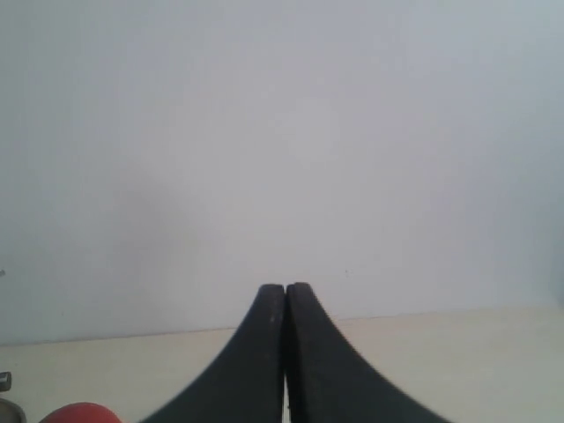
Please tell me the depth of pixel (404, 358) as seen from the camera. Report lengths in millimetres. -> 590 millimetres.
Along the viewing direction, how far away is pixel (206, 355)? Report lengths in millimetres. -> 632 millimetres.
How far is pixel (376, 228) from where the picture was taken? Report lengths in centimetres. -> 68 centimetres.
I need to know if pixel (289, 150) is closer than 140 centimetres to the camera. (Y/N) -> Y.
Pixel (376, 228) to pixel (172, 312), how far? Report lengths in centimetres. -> 35 centimetres.
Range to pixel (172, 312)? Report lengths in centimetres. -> 70 centimetres.
